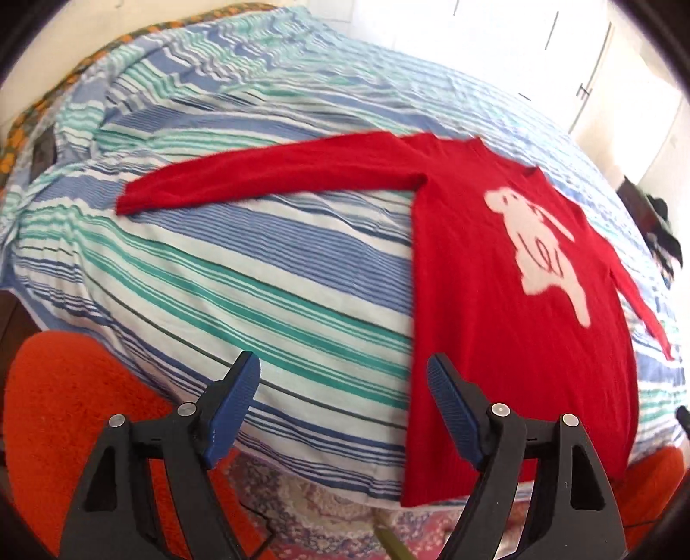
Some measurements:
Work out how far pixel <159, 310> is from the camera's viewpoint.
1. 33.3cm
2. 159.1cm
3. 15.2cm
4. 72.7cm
3
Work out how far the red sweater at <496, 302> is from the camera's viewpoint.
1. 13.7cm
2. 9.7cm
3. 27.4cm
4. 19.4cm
4
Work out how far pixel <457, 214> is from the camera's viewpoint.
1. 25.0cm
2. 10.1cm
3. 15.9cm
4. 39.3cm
1
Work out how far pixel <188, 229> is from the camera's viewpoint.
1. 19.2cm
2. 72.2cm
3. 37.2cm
1
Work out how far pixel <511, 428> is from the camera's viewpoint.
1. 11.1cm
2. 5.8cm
2
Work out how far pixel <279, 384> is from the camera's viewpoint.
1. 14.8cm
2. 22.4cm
1
